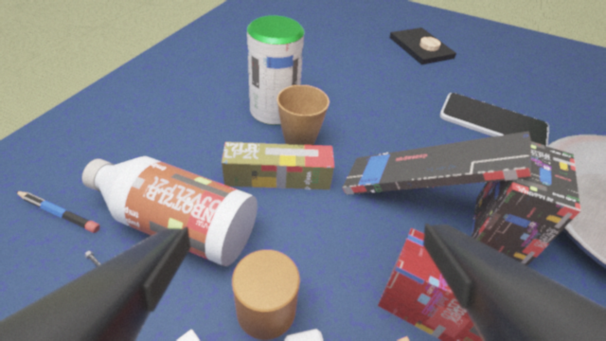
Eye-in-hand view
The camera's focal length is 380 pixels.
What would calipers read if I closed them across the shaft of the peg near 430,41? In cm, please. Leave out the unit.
3.4
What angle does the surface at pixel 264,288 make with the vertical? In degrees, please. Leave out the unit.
90
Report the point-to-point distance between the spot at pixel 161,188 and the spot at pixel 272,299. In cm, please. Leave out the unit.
13.8
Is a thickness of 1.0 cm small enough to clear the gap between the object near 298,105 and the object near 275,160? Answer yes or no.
yes
